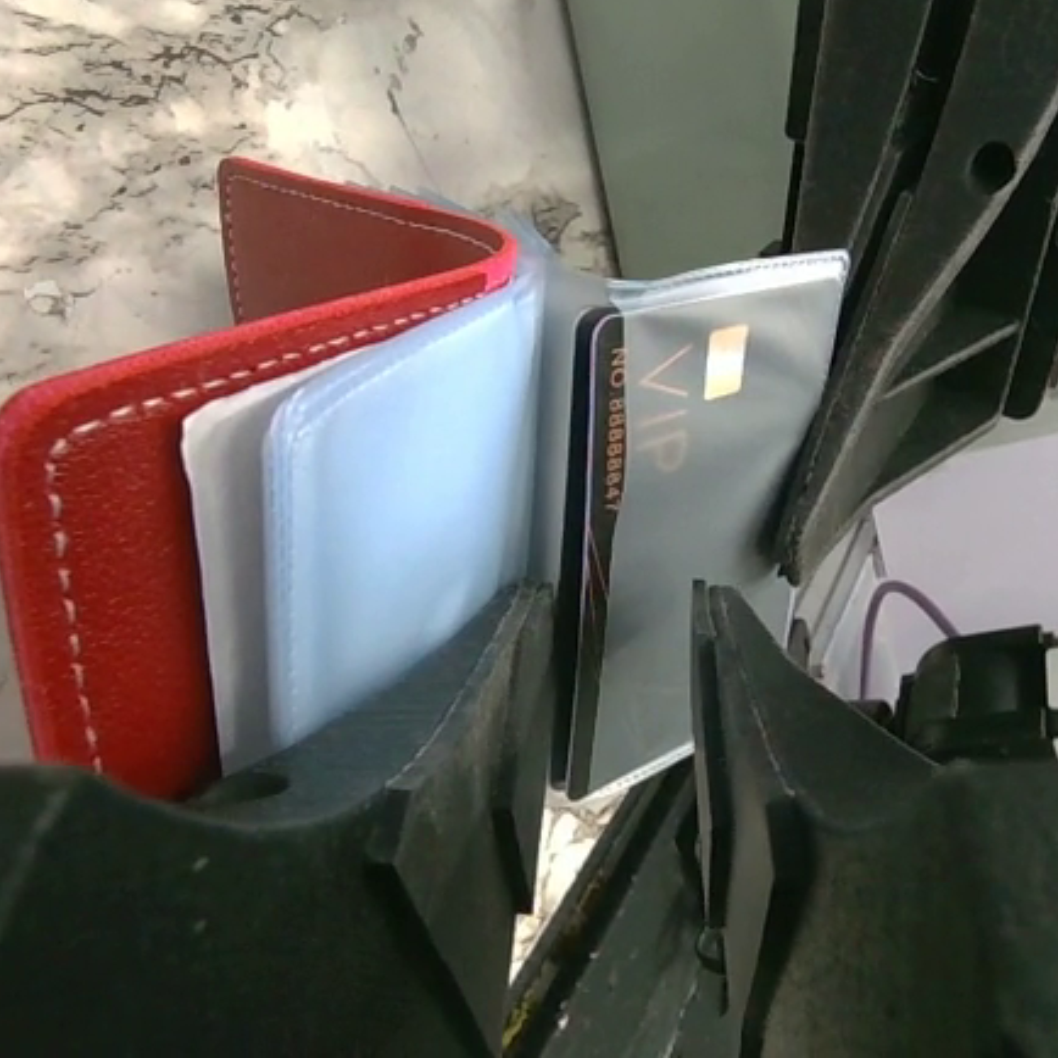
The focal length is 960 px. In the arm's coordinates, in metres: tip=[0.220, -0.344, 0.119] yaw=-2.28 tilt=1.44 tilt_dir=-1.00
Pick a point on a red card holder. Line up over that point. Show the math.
Red card holder: at (335, 266)
Spot straight below the gripper: (623, 605)
Error right in the image ~ -0.034 m
Error up in the image ~ 0.051 m
Image right, in the arm's axes = (cos(yaw), sin(yaw)) = (cos(-2.28), sin(-2.28)) = (-0.651, -0.759)
Image up, in the arm's axes = (-sin(yaw), cos(yaw)) = (0.759, -0.651)
Move = error right * image right + error up * image up = -0.034 * (-0.651, -0.759) + 0.051 * (0.759, -0.651) = (0.061, -0.007) m
Goal = tip + move = (0.220, -0.344) + (0.061, -0.007) = (0.281, -0.351) m
Distance to move = sqrt(0.061**2 + (-0.007)**2) = 0.061 m
Lined up before the move (within 0.02 m)? 0.061 >= 0.02, so no
